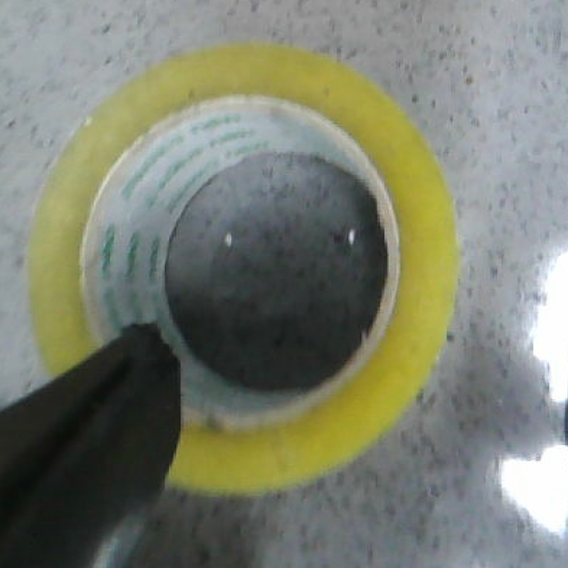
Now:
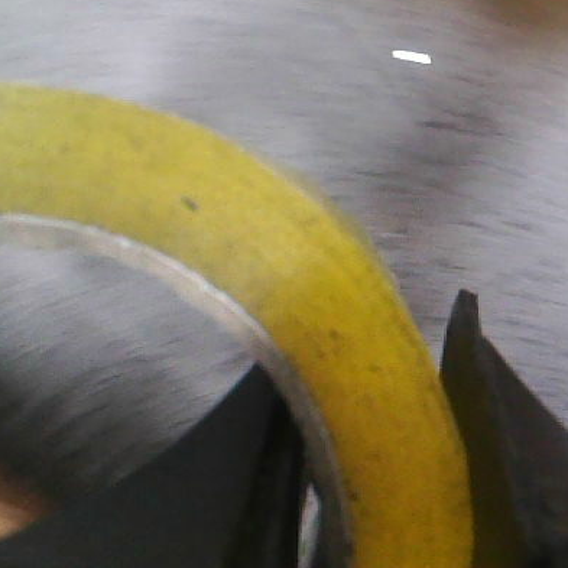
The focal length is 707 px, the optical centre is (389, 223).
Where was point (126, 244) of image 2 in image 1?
moved
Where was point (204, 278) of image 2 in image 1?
moved
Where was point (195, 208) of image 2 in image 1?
moved
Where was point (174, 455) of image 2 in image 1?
on the gripper
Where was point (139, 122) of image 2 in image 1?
moved
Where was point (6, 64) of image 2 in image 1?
out of view
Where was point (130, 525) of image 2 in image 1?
on the gripper
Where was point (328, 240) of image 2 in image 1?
moved
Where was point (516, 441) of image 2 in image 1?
on the gripper
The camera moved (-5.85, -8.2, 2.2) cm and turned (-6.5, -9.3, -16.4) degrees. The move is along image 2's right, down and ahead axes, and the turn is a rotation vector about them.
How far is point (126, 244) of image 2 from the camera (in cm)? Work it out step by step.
Same point in image 1: it moved, so can't triangulate
Depth ≈ 8.3 cm
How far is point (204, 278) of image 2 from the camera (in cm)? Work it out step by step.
Same point in image 1: it moved, so can't triangulate
Depth ≈ 8.5 cm
